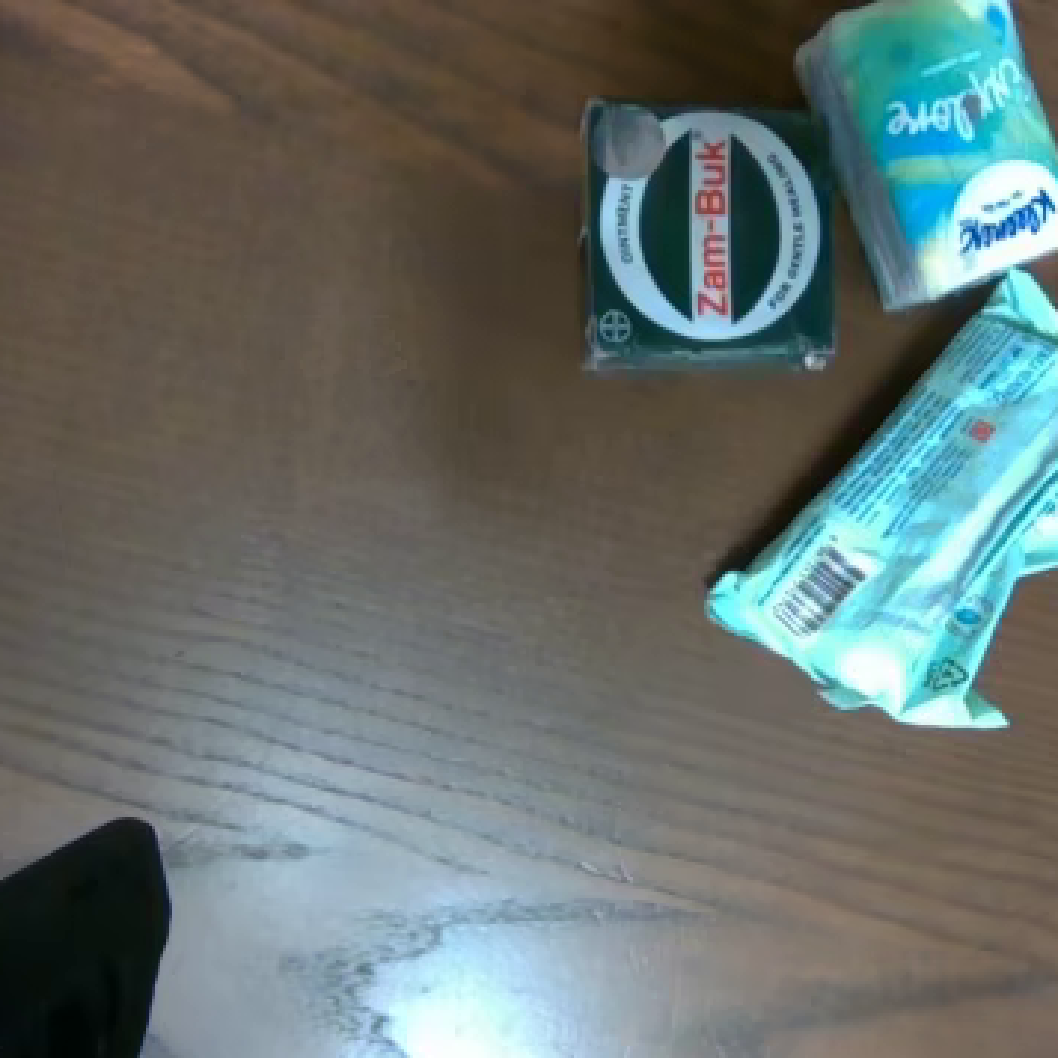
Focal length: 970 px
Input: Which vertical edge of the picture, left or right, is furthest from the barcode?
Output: Left.
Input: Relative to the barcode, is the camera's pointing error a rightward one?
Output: No.
